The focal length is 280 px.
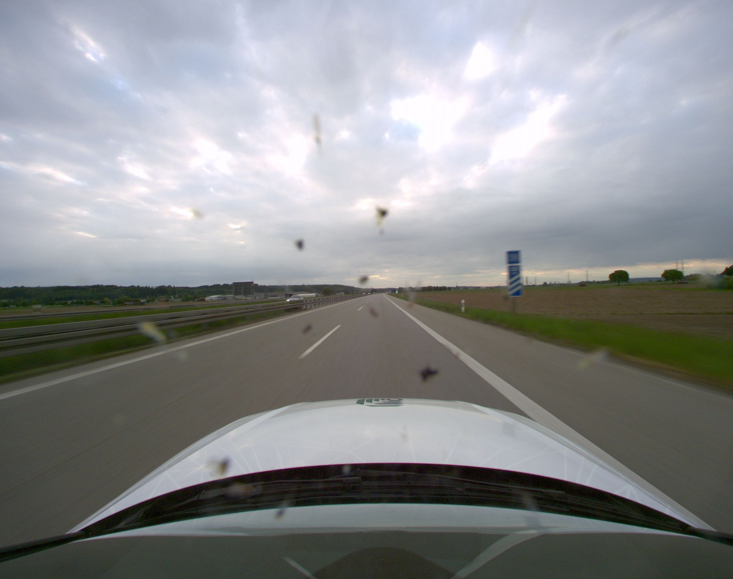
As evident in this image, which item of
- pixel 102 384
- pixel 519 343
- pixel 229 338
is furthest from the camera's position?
pixel 229 338

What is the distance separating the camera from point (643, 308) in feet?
111

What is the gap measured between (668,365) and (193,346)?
11065 millimetres

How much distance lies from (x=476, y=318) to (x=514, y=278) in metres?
3.86

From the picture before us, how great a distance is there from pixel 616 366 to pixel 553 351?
1456mm

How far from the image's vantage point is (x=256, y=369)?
18.9 ft

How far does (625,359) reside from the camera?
5.89 m

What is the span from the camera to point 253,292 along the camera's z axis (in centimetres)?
5410

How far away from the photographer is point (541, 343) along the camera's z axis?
313 inches

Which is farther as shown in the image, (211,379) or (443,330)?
(443,330)

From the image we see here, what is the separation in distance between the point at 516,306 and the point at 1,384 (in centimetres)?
5461

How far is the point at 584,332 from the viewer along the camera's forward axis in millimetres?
8608

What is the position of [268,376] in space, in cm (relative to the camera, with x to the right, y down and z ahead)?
(-178, 158, 526)

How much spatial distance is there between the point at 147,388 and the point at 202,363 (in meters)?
1.75

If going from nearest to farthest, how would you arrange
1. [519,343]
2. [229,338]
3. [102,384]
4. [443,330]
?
[102,384] → [519,343] → [229,338] → [443,330]

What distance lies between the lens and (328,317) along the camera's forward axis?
1812 cm

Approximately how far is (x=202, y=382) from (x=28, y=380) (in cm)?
325

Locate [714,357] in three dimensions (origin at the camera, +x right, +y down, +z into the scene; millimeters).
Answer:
(5621, 1086, 4391)

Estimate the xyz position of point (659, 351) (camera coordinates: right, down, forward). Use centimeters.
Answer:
(593, 124, 553)

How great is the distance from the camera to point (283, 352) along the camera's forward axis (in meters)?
7.44

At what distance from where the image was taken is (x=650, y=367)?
533 centimetres

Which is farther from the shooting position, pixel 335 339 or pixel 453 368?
pixel 335 339

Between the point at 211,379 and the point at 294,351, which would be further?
the point at 294,351
